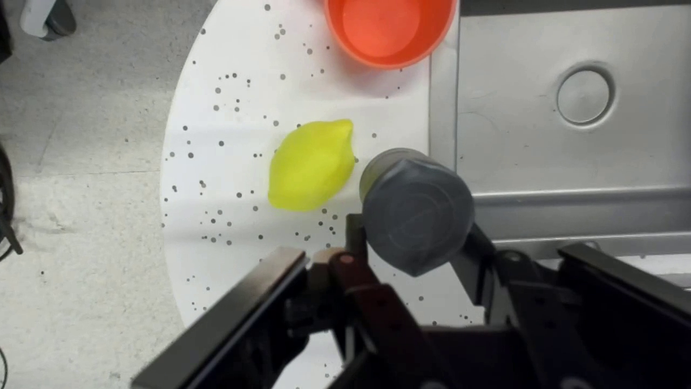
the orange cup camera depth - 8.4 inches
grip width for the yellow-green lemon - 1.8 inches
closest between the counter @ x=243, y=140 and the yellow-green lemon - the yellow-green lemon
